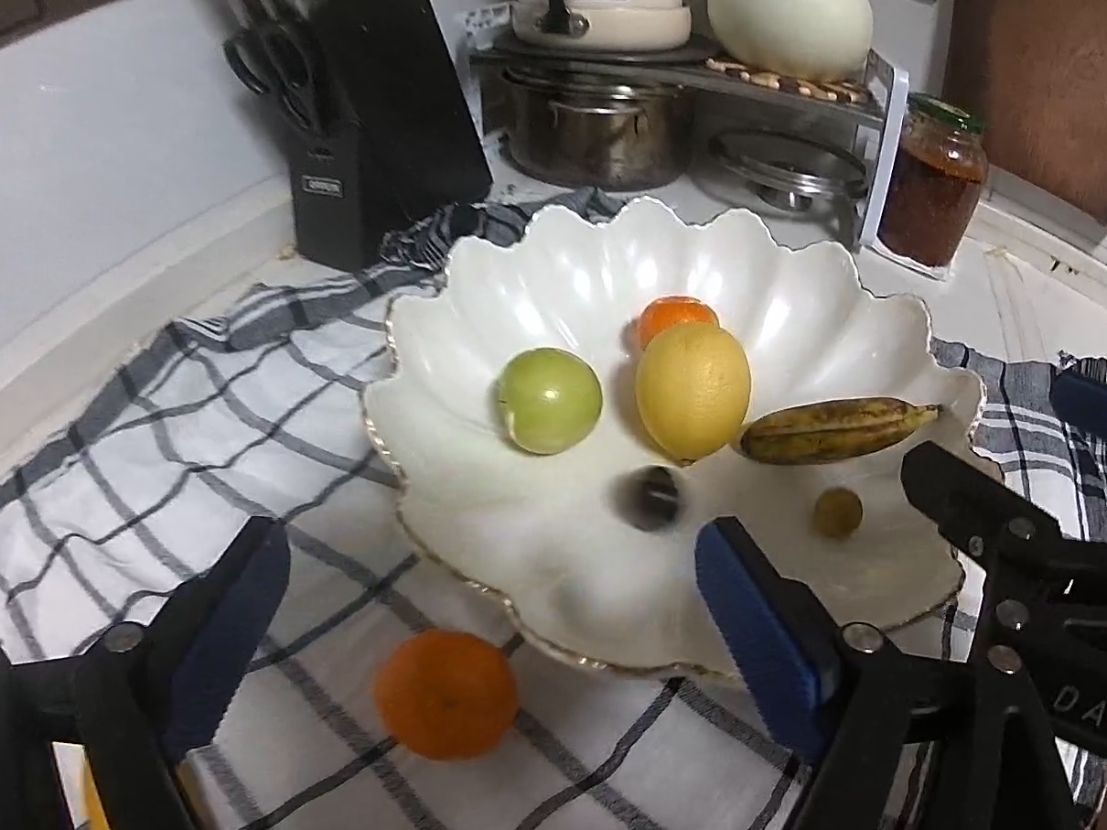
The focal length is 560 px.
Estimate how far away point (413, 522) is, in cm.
17.3
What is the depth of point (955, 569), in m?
0.13
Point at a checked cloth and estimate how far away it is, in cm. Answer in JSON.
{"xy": [628, 806], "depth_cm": 14.8}
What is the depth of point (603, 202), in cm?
42.3
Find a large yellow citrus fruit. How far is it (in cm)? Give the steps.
Position in the image: (693, 381)
Edge pixels: (693, 322), (693, 459)
Size in pixels = 459 − 322 = 137 px
Physical size ≈ 6.2 cm
Distance from the camera = focal length × physical size ÷ size in pixels = 560 × 6.2 ÷ 137 = 25.3 cm
